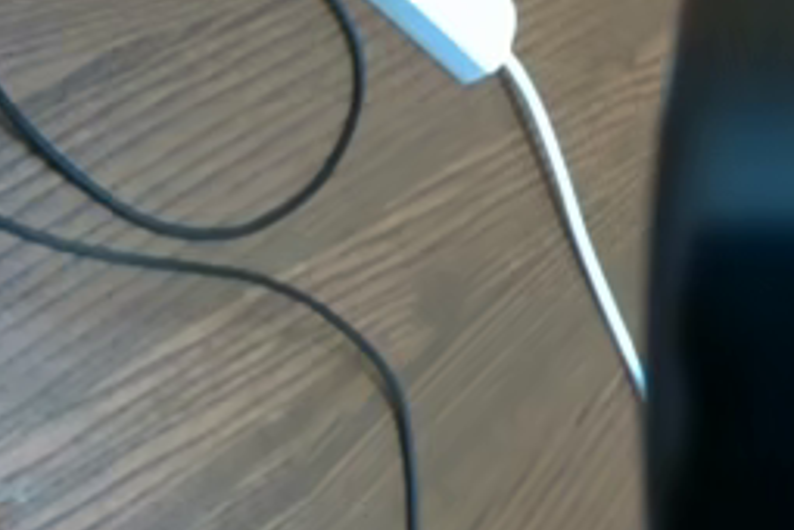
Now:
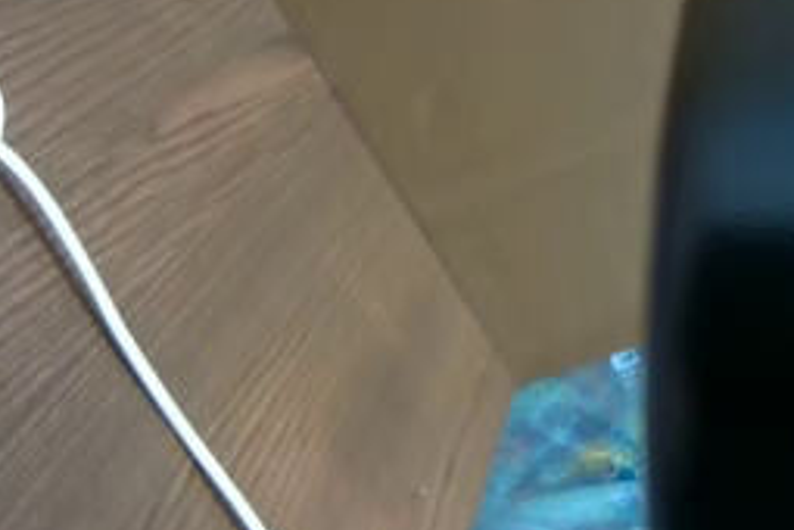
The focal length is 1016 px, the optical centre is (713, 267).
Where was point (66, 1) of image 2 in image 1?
out of view
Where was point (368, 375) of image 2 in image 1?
hidden
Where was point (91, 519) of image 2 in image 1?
[537, 400]
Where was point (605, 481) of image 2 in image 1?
out of view
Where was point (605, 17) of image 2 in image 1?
out of view
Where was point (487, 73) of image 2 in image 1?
out of view
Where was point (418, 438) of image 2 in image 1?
out of view
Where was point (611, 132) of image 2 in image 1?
out of view
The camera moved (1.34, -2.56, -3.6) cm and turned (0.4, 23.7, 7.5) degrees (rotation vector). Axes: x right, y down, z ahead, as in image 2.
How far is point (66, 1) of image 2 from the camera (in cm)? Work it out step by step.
Same point in image 1: out of view, so can't triangulate
Estimated depth ≈ 65.6 cm
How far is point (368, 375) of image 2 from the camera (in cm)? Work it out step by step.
Same point in image 1: hidden, so can't triangulate
Estimated depth ≈ 83.1 cm
